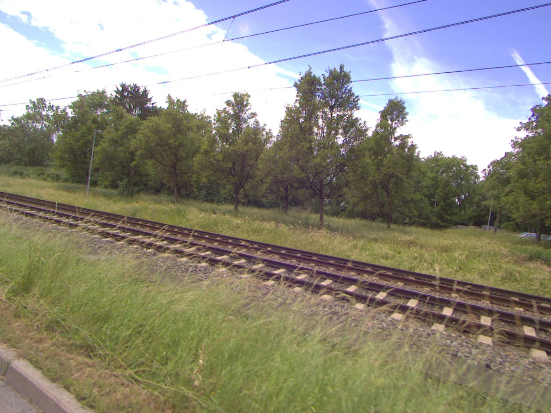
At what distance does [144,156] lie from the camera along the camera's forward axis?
31033mm

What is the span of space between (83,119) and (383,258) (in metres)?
37.6

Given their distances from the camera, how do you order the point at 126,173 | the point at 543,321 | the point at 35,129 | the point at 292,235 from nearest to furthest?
the point at 543,321 → the point at 292,235 → the point at 126,173 → the point at 35,129

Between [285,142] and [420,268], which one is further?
[285,142]

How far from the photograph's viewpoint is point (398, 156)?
2596cm

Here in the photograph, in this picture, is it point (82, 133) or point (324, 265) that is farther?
point (82, 133)

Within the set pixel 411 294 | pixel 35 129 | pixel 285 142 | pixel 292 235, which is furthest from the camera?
pixel 35 129

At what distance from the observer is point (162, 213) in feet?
73.4

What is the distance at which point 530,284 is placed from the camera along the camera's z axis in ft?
36.3

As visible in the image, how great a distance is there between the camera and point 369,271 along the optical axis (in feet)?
31.1

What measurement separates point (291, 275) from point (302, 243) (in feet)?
27.9

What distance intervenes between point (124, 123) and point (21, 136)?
3782cm

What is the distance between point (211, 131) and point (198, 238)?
48.3 ft

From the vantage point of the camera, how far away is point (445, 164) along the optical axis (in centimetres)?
6452

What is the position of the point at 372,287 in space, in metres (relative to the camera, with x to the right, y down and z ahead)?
(2.21, 1.79, 7.64)

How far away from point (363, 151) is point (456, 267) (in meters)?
10.7

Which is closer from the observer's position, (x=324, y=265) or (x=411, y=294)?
(x=411, y=294)

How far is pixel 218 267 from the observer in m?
8.10

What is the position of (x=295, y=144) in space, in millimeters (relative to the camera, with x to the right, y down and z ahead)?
(1324, -3885, 22237)

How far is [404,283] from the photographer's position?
8752 millimetres

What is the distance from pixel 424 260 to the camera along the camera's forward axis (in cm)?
1371

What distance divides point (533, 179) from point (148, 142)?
2827 centimetres

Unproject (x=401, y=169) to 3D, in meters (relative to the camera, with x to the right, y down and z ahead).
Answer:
(9.53, -2.73, 25.60)
